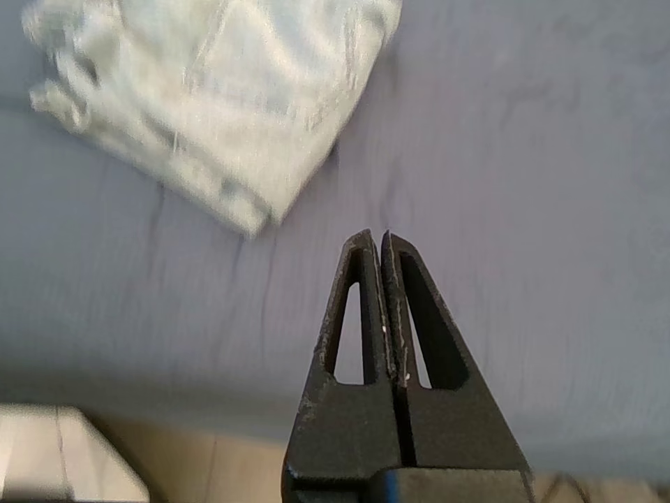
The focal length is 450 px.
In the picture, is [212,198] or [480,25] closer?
[212,198]

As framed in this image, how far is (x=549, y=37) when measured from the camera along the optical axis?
492 millimetres

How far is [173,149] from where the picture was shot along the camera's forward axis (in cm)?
36.1

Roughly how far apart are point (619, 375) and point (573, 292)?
0.291 ft

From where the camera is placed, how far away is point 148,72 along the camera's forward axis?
360 mm

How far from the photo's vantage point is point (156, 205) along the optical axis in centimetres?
38.5

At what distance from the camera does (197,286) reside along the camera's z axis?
37.1cm

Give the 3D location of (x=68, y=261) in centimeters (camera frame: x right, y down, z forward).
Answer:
(-21.6, 0.8, 36.2)

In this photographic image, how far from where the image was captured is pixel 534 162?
1.434ft

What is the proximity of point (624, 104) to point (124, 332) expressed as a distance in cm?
54.3

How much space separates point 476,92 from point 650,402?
34.4 centimetres

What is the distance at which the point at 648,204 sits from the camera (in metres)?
0.453

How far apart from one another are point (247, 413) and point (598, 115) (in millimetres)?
455

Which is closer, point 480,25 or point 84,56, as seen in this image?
point 84,56

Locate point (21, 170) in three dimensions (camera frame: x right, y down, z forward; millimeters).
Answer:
(-264, -68, 376)

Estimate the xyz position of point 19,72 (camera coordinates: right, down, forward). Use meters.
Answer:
(-0.286, -0.162, 0.405)

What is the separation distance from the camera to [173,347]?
1.197ft

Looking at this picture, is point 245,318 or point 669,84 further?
point 669,84

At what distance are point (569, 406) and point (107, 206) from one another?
433 millimetres

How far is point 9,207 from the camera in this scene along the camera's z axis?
36.6 cm

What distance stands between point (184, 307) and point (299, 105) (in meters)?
0.190
